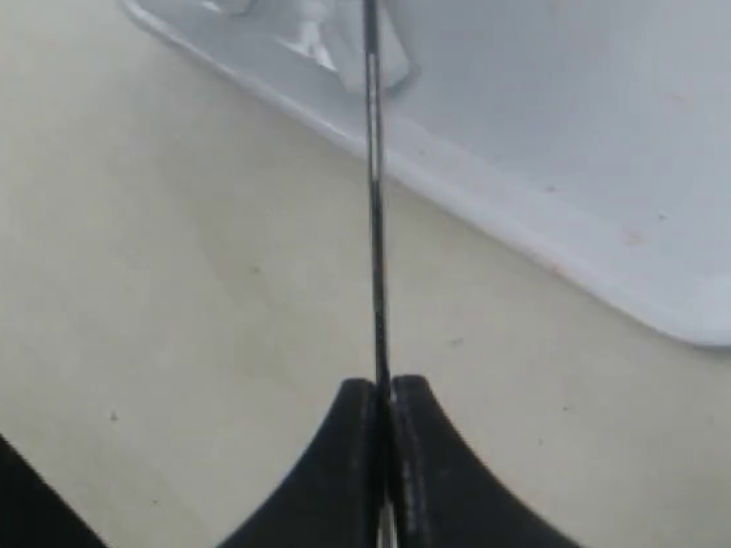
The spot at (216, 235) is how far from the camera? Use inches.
9.4 inches
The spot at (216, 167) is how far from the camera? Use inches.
9.3 inches
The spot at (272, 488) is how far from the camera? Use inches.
9.5 inches
